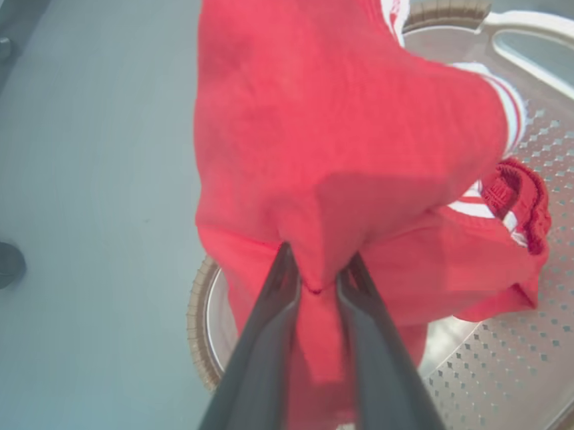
What's the depth of the spot at x=557, y=186 in this frame? Give it in centimetres. Digits only.

22.6

What's the depth of the spot at x=91, y=229 in this frame? Give it in centimetres. Digits only.

45.7

What's the depth of the spot at x=76, y=244 in this frame? Give it in centimetres. Digits only.

46.4

